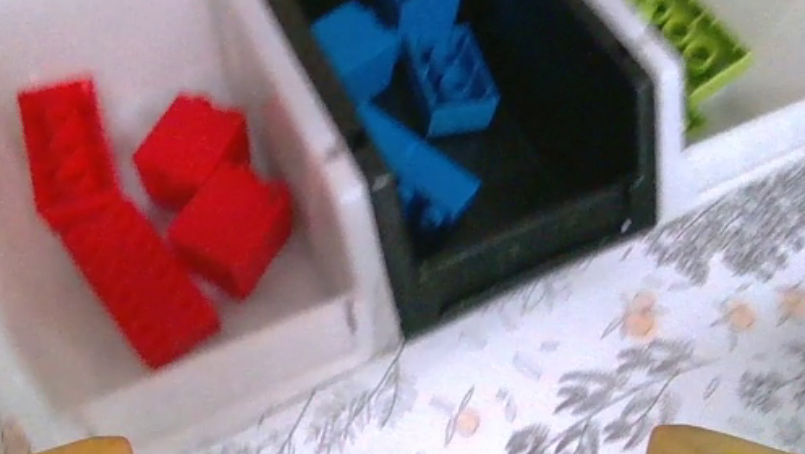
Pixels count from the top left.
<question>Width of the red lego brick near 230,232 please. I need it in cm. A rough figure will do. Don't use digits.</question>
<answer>four centimetres</answer>
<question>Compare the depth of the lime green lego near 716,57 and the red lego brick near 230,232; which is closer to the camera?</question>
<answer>the red lego brick</answer>
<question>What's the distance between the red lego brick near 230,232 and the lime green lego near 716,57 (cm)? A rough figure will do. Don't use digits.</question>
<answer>twenty-four centimetres</answer>
